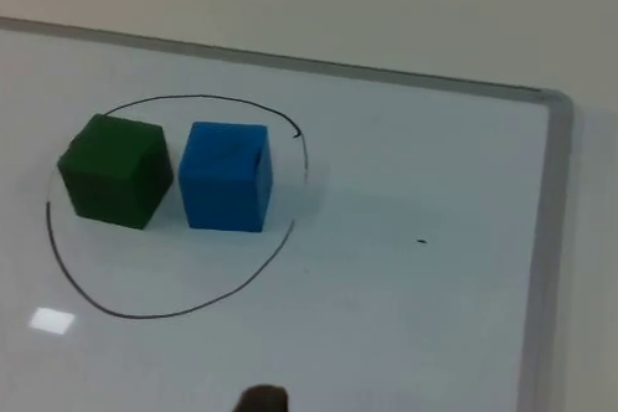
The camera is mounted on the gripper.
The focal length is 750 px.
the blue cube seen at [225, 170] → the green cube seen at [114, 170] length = 6.7 centimetres
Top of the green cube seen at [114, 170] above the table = 5.3 centimetres
